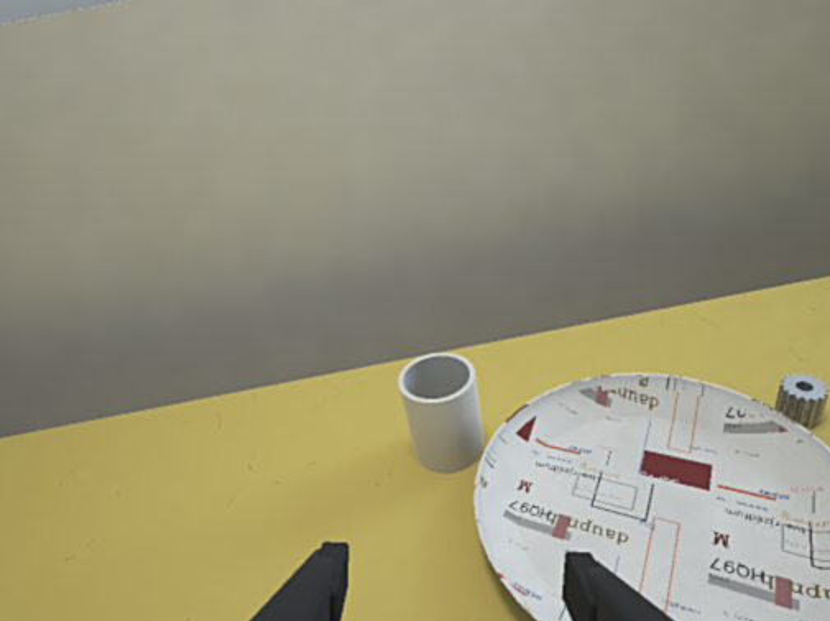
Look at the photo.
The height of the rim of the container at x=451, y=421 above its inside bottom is 0.039 m.
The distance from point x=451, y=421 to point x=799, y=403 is 0.160 m.
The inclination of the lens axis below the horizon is 32°.
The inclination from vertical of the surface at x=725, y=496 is 90°.
